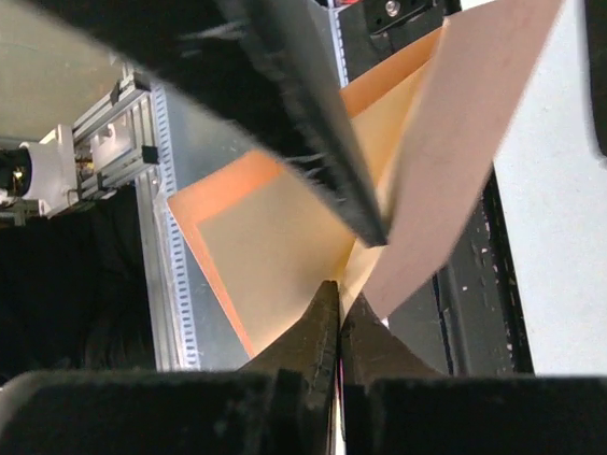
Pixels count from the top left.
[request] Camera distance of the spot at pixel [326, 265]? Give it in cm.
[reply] 14.1 cm.
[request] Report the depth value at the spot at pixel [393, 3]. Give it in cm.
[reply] 44.6 cm.
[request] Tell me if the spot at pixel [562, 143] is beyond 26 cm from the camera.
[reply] Yes.
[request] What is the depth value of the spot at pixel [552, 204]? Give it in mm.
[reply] 350 mm.
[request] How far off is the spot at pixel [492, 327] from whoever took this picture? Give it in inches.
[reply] 15.1 in.
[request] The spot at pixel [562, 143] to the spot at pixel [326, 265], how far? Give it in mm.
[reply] 293 mm.
